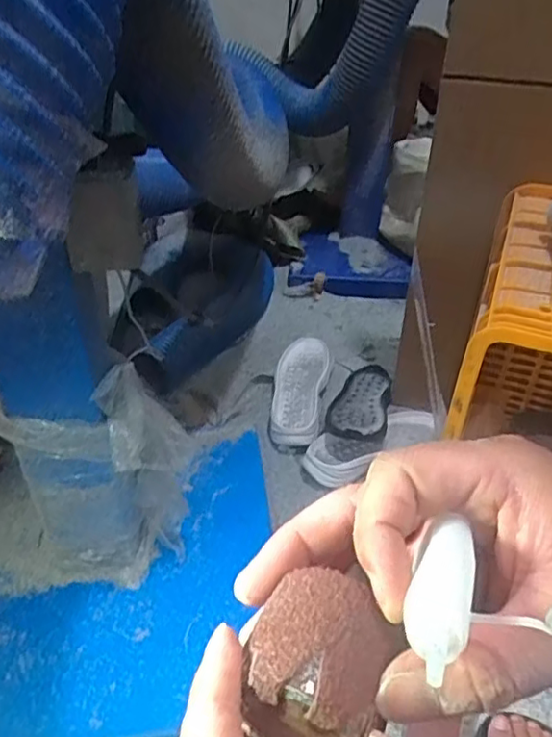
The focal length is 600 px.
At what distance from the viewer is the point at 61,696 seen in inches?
28.13

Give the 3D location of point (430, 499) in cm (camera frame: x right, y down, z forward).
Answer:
(4.8, 4.1, 18.7)

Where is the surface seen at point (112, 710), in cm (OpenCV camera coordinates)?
(-18.9, 39.6, 70.6)

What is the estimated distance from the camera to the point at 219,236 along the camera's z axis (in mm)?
1544

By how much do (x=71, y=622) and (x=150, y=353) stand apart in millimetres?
482

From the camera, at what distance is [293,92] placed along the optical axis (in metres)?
1.378

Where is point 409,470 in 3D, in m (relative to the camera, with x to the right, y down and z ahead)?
(0.041, 0.032, 0.187)

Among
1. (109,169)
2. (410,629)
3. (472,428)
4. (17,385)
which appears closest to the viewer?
(410,629)

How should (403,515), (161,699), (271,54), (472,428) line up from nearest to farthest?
(403,515) → (161,699) → (472,428) → (271,54)

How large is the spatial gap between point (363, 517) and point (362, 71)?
132.1cm

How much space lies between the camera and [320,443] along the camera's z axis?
105.6cm

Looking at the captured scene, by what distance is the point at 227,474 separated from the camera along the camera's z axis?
1.006m

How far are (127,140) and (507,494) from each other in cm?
45.9

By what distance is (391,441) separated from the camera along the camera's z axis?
3.610 feet

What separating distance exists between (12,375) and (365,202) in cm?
111.1

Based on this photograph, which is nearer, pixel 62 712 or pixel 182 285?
pixel 62 712

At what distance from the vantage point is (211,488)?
97.4cm

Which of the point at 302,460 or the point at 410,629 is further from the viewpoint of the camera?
the point at 302,460

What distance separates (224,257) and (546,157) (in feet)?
2.368

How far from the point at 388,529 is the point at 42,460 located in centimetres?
61.7

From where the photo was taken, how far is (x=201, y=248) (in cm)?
159.8

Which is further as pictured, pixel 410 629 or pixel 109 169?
pixel 109 169

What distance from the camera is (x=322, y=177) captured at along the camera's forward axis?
180.2 cm
